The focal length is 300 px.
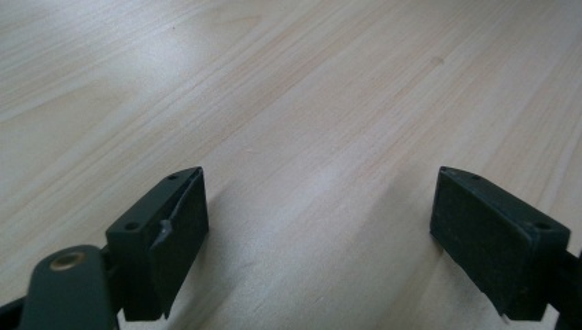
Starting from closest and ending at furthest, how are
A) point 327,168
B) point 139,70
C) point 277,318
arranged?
point 277,318
point 327,168
point 139,70

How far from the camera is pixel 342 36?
154 millimetres

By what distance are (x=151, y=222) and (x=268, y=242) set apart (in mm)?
48

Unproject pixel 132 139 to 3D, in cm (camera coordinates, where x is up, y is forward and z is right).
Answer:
(1.1, 12.6, -6.7)

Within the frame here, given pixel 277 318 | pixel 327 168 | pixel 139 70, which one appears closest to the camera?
pixel 277 318

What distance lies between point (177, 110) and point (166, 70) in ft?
0.084

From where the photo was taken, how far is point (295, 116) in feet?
0.431

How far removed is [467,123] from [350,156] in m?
0.055

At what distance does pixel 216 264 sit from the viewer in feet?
0.337

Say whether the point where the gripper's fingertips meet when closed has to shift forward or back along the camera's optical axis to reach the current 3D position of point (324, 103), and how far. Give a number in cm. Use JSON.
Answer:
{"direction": "forward", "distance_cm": 2.1}

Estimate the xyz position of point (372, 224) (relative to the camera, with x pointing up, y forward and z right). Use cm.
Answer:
(-2.2, 10.9, 3.0)

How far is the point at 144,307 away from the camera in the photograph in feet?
0.220

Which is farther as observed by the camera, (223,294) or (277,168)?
(277,168)

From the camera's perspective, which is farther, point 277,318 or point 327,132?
point 327,132

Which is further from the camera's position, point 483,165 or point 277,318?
point 483,165

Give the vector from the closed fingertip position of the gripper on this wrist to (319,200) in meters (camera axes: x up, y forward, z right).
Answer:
(-0.006, 0.000, 0.001)

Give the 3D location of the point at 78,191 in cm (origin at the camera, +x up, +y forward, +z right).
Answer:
(-1.0, 11.5, -8.2)

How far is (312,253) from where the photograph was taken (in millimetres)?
105

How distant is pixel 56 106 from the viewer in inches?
5.25

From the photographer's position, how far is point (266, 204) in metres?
0.113

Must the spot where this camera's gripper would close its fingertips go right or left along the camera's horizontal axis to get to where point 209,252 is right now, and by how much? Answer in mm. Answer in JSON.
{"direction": "left", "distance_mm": 38}

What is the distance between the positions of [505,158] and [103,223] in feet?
0.523

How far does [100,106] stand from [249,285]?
104 millimetres

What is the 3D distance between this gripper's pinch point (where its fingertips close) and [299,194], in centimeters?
0.7

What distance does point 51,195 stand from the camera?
4.47 inches

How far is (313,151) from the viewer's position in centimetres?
12.3
